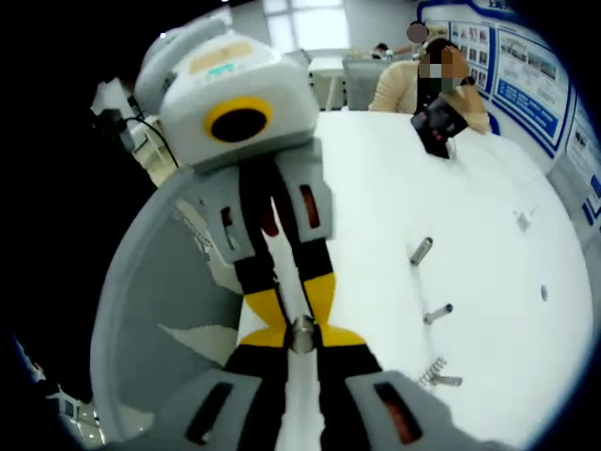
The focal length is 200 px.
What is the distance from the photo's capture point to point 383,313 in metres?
0.224

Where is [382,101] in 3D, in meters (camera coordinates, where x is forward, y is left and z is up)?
(0.700, -0.360, 0.601)

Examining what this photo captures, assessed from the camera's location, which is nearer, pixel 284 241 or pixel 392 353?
pixel 392 353

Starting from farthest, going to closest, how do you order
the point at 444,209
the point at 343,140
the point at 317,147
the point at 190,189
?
the point at 343,140 > the point at 444,209 > the point at 190,189 > the point at 317,147

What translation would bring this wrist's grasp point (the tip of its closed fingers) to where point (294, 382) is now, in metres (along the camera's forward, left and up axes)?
(0.061, 0.015, -0.118)

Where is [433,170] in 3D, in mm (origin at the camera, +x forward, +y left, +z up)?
(366, -298, 143)

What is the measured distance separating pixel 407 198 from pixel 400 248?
0.369ft

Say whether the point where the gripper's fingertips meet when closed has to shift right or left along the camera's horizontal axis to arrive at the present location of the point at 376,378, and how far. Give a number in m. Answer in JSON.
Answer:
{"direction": "right", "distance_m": 0.021}

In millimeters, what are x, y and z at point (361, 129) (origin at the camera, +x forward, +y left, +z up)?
(500, -167, 301)

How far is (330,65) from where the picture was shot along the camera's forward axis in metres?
1.519

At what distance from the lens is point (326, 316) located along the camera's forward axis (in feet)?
0.392

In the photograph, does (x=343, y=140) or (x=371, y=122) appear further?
(x=371, y=122)

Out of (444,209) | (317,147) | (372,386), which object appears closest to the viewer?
(372,386)

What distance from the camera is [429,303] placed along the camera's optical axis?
0.711 ft

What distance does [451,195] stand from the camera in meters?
0.318

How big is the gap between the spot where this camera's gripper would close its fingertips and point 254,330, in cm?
14.3

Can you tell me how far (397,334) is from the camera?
0.667ft

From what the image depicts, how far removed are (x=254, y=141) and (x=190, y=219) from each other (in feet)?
0.719

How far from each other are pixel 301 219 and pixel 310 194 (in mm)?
16

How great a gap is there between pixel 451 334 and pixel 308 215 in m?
0.254

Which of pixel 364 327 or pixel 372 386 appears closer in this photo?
pixel 372 386

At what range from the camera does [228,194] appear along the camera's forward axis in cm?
11.1

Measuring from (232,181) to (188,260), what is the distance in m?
0.204

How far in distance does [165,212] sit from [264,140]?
207 mm

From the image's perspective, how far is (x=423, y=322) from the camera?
20.4cm

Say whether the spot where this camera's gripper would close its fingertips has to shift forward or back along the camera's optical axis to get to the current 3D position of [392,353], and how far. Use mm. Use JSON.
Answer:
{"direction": "forward", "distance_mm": 65}

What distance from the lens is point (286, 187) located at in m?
0.113
